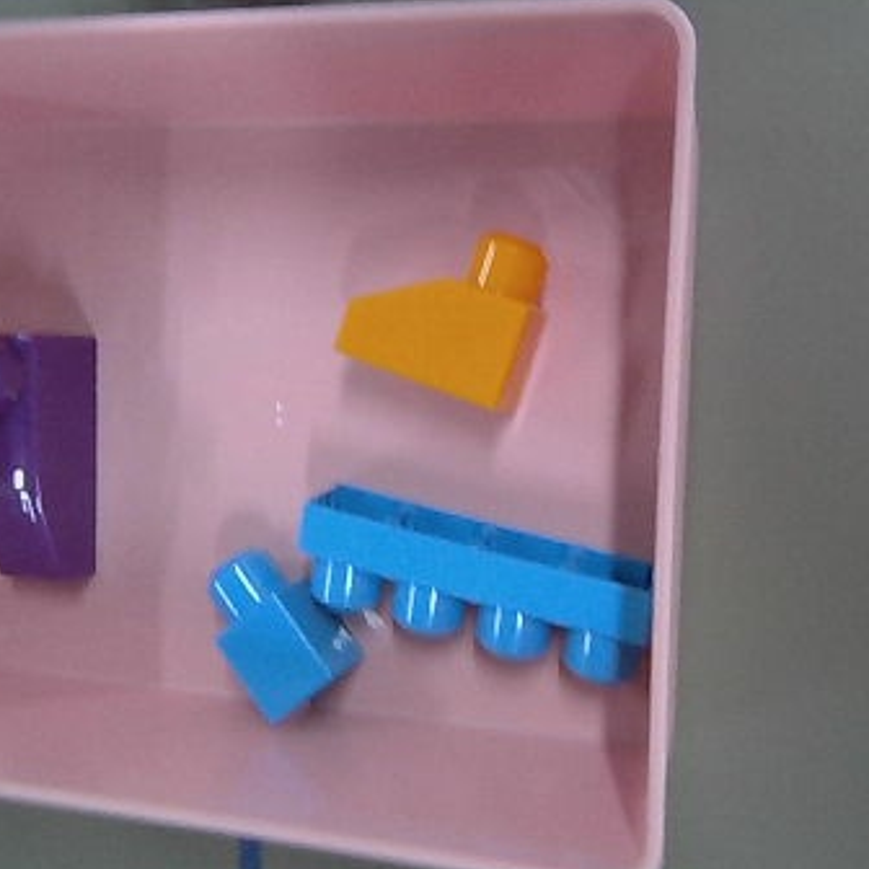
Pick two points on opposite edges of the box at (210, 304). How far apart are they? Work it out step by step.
True size ~ 24.6 cm
Edges: (200, 830), (217, 12)
Apparent size = sqrt((217 - 200)**2 + (830 - 12)**2) = 818 px
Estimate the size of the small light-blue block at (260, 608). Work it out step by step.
True size ~ 5.7 cm
Edges: (228, 564), (319, 690)
Apparent size = sqrt((319 - 228)**2 + (690 - 564)**2) = 155 px
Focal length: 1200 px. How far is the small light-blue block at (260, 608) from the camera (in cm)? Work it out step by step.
Depth = focal length * true size / apparent size = 1200 * 5.7 / 155 = 44.1 cm
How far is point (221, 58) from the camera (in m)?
0.380
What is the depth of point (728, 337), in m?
0.414
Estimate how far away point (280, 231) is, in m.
0.456
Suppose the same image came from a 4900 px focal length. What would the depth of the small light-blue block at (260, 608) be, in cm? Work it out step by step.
Depth = focal length * true size / apparent size = 4900 * 5.7 / 155 = 180.2 cm
